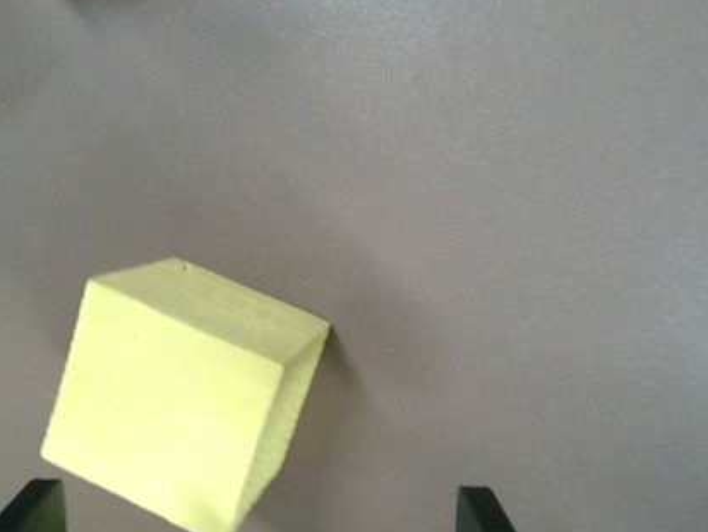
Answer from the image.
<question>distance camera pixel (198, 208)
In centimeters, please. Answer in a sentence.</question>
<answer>In this image, the depth of pixel (198, 208) is roughly 24.0 cm.</answer>
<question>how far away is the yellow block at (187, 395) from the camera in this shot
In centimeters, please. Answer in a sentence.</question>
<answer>The depth of the yellow block at (187, 395) is 18.3 cm.</answer>
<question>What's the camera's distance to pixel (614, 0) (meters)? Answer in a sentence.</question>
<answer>From the viewpoint of this photo, pixel (614, 0) is 0.207 m away.</answer>
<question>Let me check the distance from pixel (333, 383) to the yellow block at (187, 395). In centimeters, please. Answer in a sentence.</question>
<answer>distance from pixel (333, 383) to the yellow block at (187, 395) is roughly 6.7 cm</answer>
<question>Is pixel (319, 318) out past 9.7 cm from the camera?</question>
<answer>Yep.</answer>
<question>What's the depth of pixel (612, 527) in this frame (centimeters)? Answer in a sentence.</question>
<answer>The camera is separated from pixel (612, 527) by 22.4 cm.</answer>
